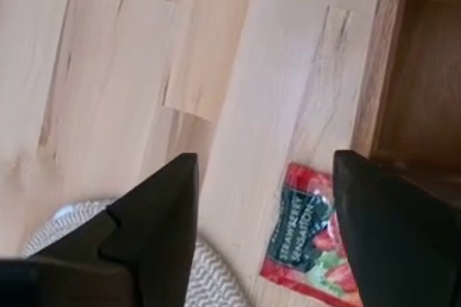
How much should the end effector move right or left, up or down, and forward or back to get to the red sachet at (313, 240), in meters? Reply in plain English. Should be 0.03 m to the right, 0.10 m down and 0.10 m forward.
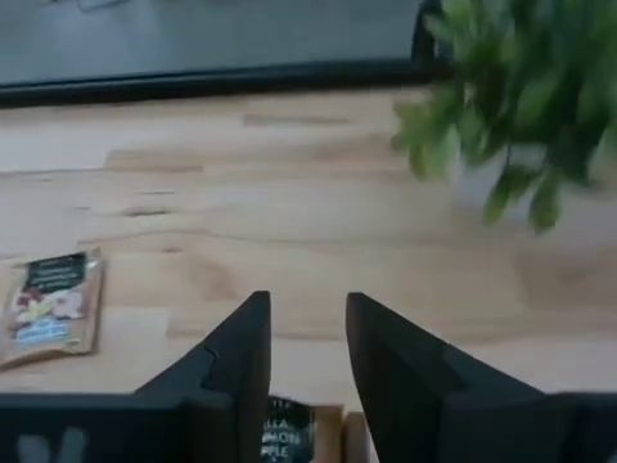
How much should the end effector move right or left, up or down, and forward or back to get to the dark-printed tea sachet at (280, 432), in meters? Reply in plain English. Should be 0.01 m to the left, 0.07 m down and 0.02 m forward.
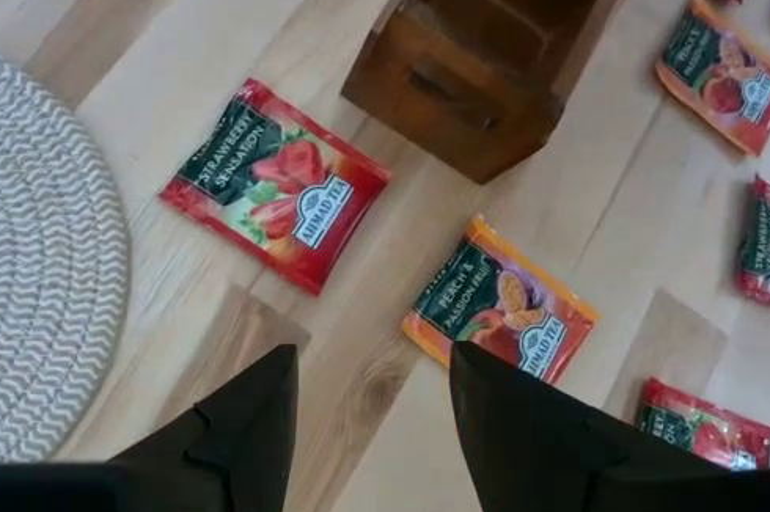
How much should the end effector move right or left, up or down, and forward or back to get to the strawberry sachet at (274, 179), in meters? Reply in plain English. Should be 0.03 m to the left, 0.02 m up and 0.12 m forward.
